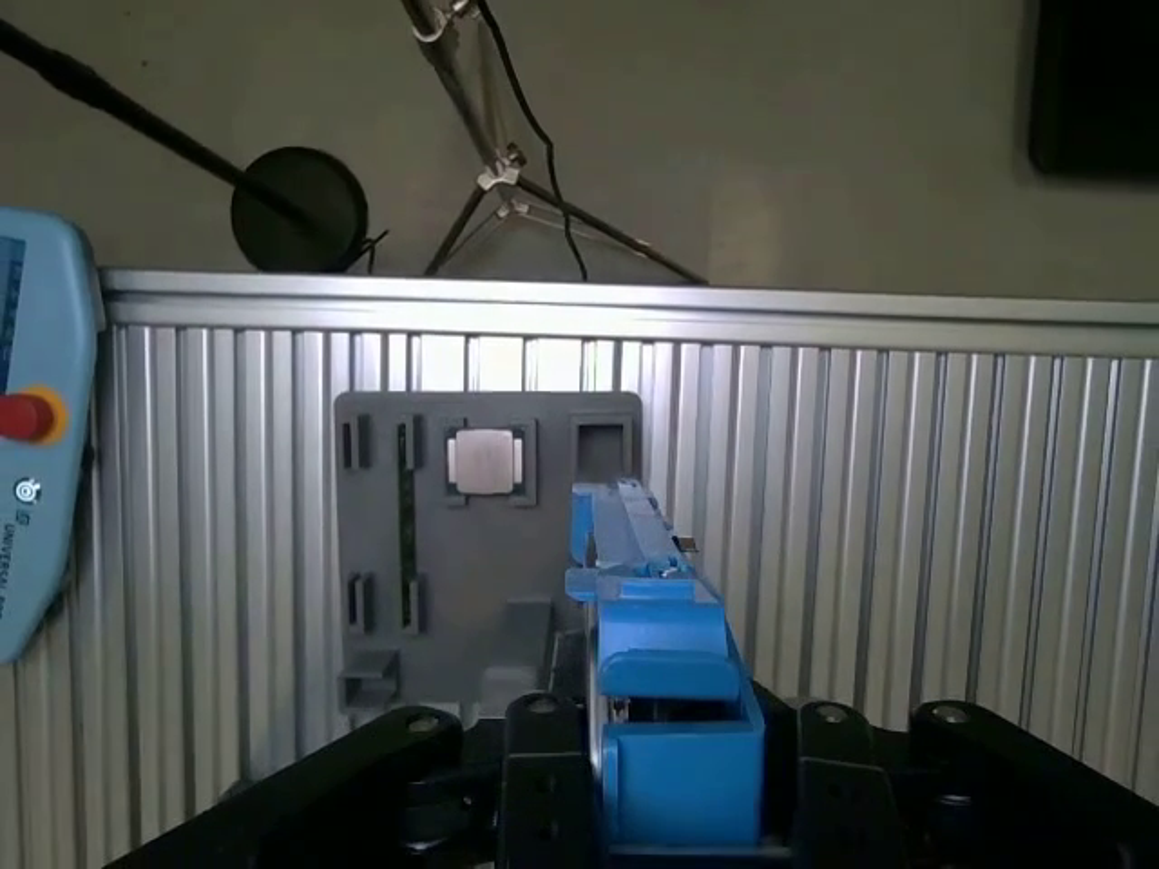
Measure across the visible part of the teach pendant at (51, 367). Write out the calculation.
Actual size ≈ 24.9 cm
Edges: (51, 216), (51, 603)
Size in pixels = 603 - 216 = 387 px
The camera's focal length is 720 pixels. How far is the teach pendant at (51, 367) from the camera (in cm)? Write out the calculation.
Distance = focal length × actual size / size in pixels = 720 × 24.9 / 387 = 46.3 cm
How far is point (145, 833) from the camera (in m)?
0.507
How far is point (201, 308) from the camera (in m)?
0.478
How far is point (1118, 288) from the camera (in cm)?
127.5
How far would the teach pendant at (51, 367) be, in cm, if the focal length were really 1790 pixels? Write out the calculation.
Distance = focal length × actual size / size in pixels = 1790 × 24.9 / 387 = 115.2 cm
